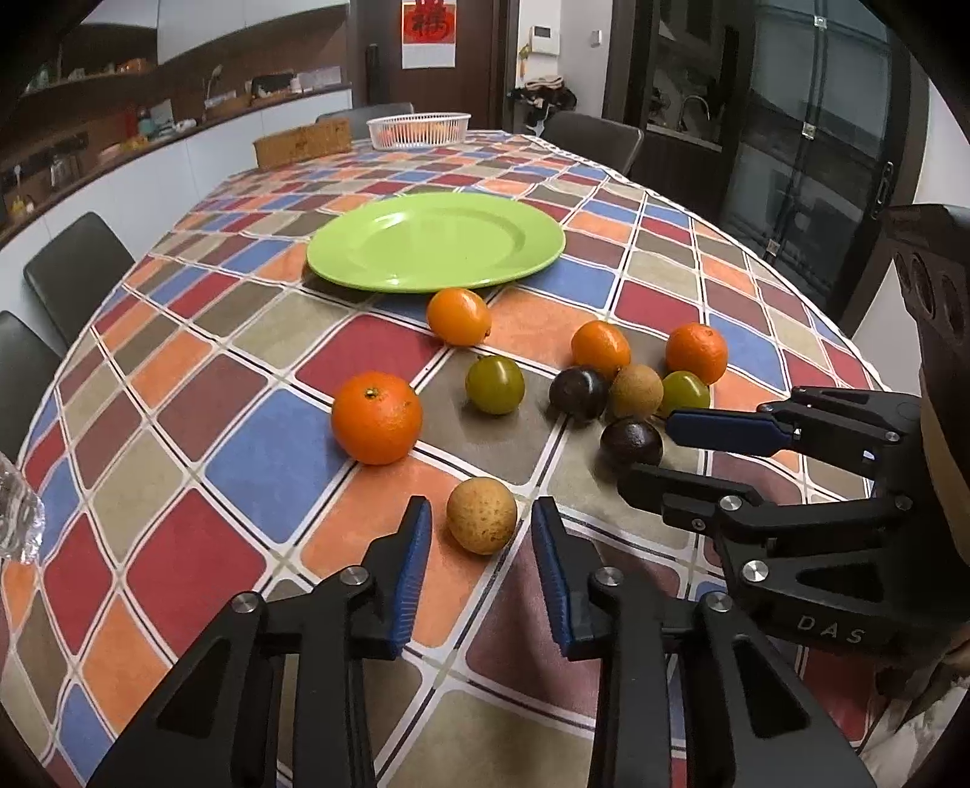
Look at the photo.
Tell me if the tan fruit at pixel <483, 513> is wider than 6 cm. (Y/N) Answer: N
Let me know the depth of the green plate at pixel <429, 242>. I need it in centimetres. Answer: 30 cm
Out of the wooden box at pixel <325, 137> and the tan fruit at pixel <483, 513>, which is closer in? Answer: the tan fruit
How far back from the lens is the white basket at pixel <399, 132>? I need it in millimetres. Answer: 685 mm
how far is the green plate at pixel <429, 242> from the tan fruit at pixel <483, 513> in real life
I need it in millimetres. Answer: 261 mm
